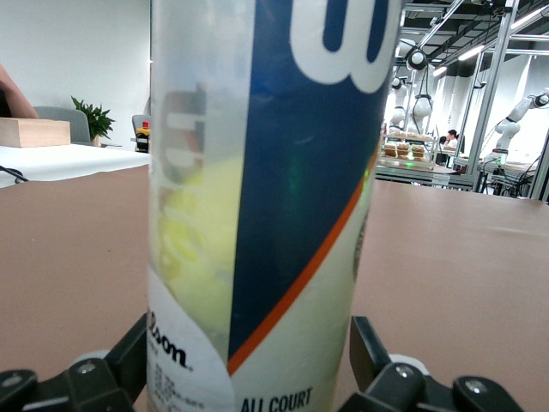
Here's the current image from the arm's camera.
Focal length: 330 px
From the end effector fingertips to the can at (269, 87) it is 0.127 meters.
